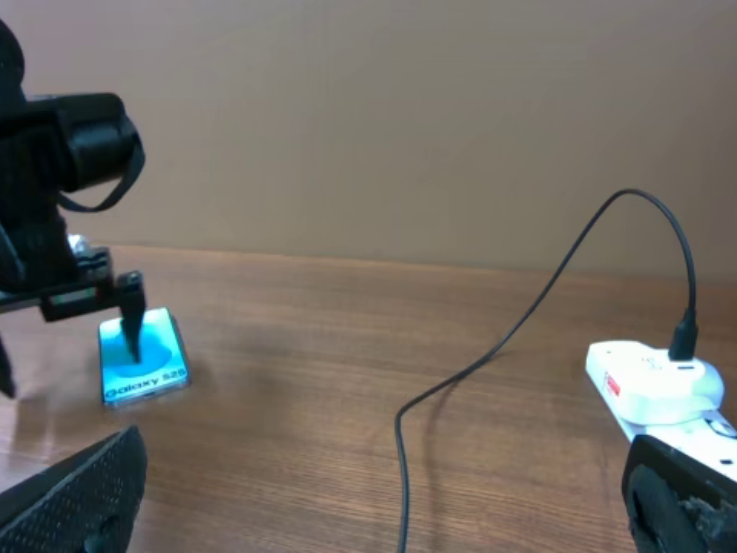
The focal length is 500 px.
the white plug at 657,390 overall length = 3.9 inches
